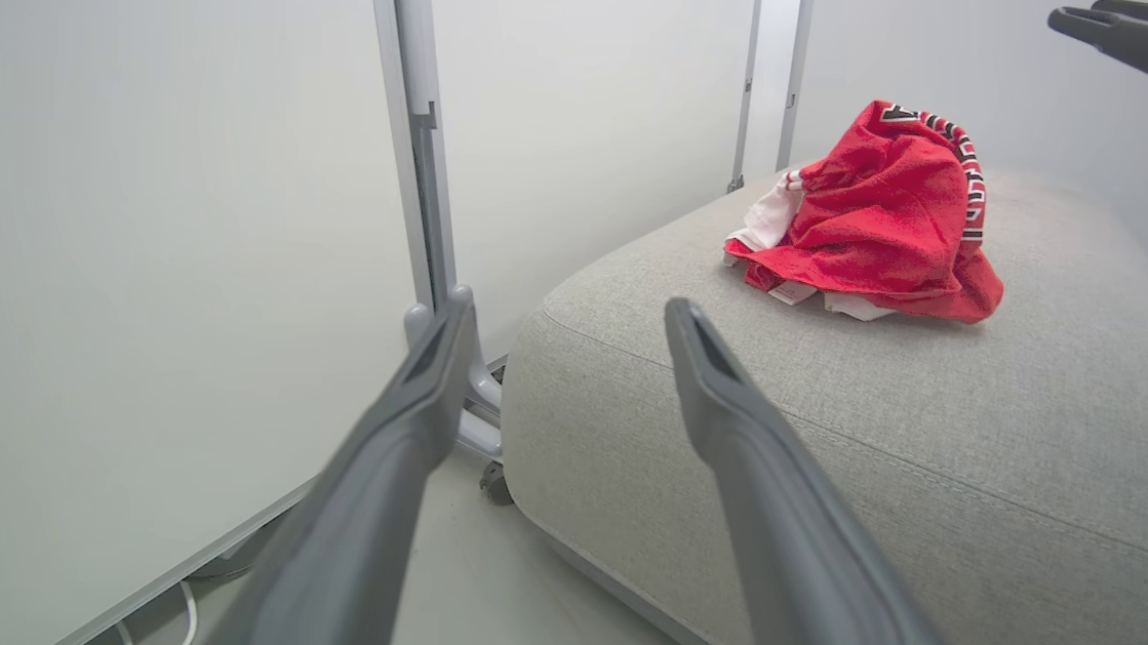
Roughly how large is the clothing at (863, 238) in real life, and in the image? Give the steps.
Real span ≈ 16.2 cm
Endpoints: (862, 318), (867, 107)
Span in pixels = √((867 - 862)² + (318 - 107)²) = 211 px
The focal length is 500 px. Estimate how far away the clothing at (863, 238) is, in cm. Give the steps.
Distance = focal length · real span / span in pixels = 500 · 16.2 / 211 = 38.4 cm
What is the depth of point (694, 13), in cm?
110.0
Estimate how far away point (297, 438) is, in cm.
58.9
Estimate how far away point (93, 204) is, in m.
0.390
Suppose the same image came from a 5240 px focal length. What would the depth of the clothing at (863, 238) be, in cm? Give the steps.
Distance = focal length · real span / span in pixels = 5240 · 16.2 / 211 = 402.3 cm
